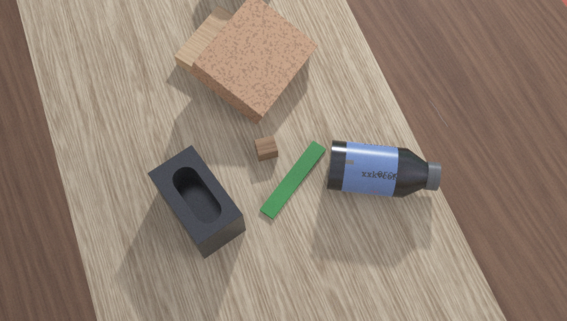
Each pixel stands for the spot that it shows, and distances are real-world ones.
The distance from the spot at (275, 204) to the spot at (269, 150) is 5.9 cm.
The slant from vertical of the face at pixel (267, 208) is 89°.
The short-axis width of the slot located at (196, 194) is 2.6 cm.
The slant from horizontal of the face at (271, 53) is 18°.
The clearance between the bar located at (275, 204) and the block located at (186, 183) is 2.4 cm.
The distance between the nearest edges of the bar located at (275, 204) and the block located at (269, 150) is 2.0 cm.
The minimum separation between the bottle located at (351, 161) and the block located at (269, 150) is 5.7 cm.
